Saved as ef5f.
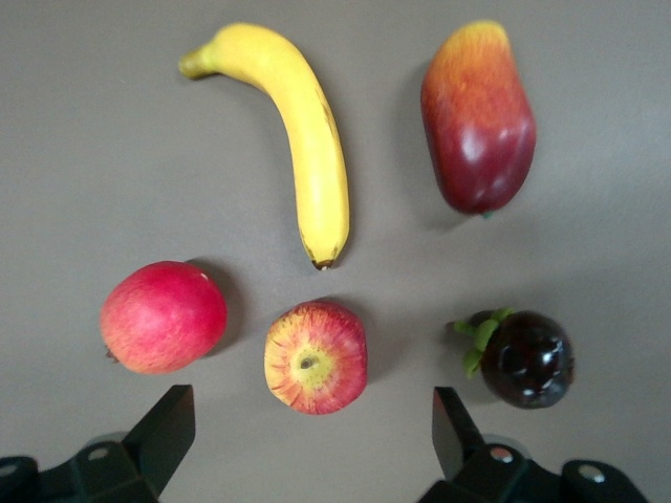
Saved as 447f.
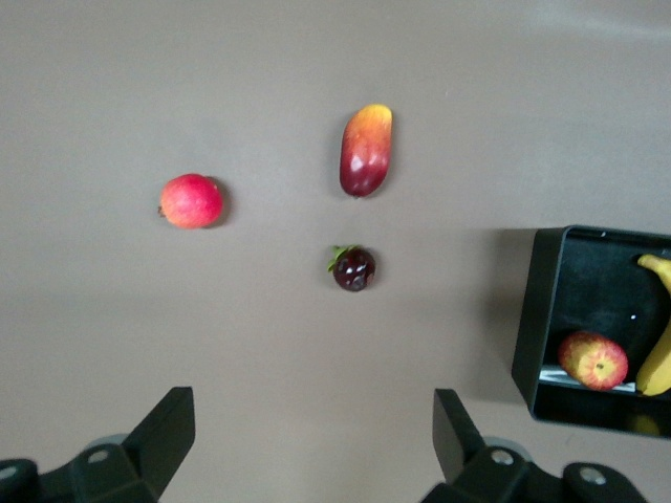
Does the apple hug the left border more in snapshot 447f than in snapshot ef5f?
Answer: no
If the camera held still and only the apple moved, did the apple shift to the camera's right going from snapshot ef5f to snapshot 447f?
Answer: yes
